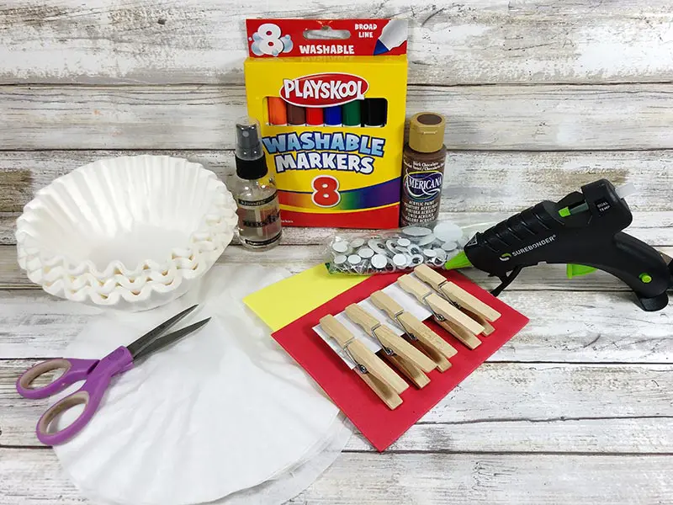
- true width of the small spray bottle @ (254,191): 39mm
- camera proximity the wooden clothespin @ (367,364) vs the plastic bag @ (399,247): The wooden clothespin
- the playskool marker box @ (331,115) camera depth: 684mm
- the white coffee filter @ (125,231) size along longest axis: 191mm
